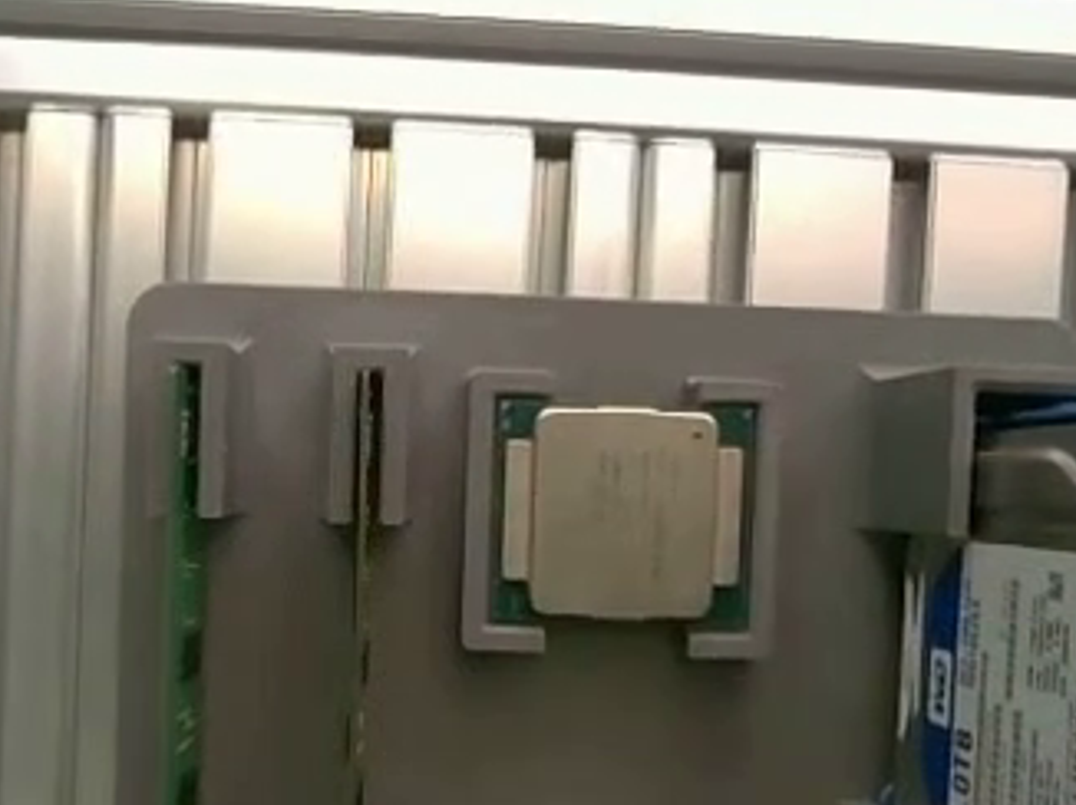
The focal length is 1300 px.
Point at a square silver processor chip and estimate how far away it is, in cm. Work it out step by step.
Location: (625, 476)
Endpoints: (623, 410), (623, 618)
Size in pixels = 618 - 410 = 208 px
Physical size ≈ 4.3 cm
Distance from the camera = focal length × physical size / size in pixels = 1300 × 4.3 / 208 = 26.9 cm
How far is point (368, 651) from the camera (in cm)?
27.6
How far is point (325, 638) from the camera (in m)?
0.28
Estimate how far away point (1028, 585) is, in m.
0.23
